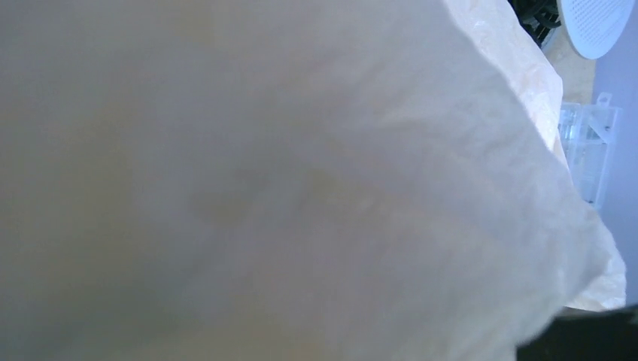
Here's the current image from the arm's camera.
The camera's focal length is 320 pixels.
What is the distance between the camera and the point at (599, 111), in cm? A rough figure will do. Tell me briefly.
From the viewpoint of this photo, the point at (599, 111) is 46 centimeters away.
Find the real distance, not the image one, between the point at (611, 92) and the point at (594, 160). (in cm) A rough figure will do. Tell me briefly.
The distance from the point at (611, 92) to the point at (594, 160) is 10 centimeters.
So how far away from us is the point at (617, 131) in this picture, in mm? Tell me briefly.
Along the camera's viewing axis, the point at (617, 131) is 495 millimeters out.
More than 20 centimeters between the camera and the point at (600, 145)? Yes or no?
Yes.
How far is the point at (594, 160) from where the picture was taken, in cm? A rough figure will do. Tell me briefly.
In this image, the depth of the point at (594, 160) is roughly 50 centimeters.
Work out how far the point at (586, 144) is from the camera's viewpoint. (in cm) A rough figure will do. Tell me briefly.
The point at (586, 144) appears at a camera distance of 47 centimeters.
